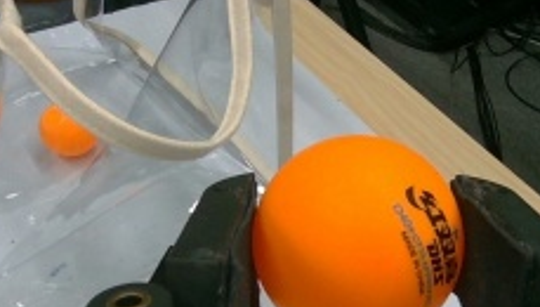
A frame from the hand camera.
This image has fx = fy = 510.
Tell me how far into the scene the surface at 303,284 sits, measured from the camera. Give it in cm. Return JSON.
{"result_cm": 8}
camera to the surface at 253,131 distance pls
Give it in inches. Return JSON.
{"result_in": 16}
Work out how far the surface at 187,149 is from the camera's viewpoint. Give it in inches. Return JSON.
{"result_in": 7}
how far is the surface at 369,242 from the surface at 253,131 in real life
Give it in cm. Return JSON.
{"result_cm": 34}
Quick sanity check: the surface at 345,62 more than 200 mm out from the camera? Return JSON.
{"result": true}
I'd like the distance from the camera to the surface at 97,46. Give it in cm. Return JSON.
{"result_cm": 45}
